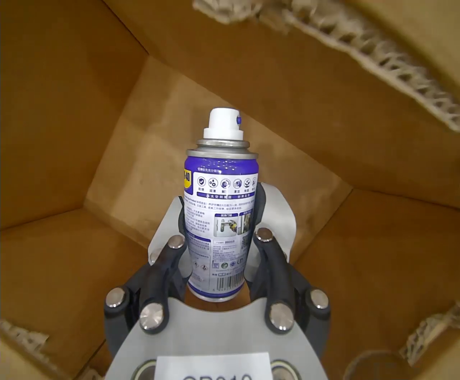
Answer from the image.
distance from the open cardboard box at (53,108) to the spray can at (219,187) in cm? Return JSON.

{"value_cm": 16.8}

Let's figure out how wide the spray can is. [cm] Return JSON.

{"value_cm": 4.3}

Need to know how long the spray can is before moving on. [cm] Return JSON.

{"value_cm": 12.0}

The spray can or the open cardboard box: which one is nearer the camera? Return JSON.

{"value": "spray can"}

